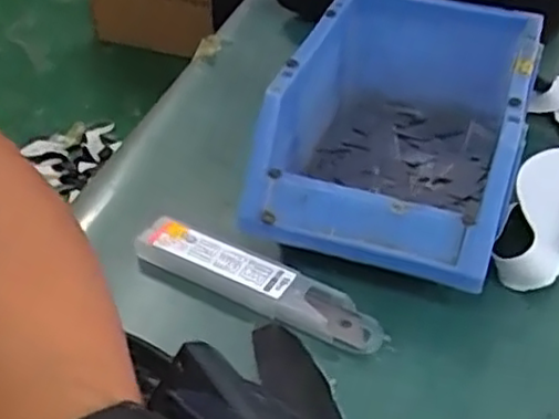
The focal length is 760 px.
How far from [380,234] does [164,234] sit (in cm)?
10.8

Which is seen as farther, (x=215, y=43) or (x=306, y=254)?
(x=215, y=43)

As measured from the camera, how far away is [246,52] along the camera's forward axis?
0.559 metres

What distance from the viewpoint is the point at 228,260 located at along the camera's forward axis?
0.364 meters

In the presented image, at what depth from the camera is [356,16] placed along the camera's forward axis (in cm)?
45.4

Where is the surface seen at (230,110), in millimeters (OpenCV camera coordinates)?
(-32, -65, 497)

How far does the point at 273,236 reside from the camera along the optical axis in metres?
0.363

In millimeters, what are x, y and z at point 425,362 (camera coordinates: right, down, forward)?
(65, 68, 335)

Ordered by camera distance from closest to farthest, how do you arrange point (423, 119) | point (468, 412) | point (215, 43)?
1. point (468, 412)
2. point (423, 119)
3. point (215, 43)

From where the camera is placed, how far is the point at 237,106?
1.645 ft

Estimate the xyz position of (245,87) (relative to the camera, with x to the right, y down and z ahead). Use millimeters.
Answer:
(-23, -83, 519)

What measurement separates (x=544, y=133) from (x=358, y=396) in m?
0.257

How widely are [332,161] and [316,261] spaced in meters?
0.087

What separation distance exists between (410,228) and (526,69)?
0.113 meters

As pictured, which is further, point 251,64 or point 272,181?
point 251,64

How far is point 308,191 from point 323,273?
0.041 m

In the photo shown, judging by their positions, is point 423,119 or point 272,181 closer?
point 272,181

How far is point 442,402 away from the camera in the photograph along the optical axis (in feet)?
1.044

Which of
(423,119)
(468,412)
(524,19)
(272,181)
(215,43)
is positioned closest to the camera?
(468,412)

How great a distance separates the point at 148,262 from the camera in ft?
1.254

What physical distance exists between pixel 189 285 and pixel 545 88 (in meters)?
0.266

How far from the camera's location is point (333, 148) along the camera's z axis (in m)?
0.446

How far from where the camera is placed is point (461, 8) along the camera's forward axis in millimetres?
452
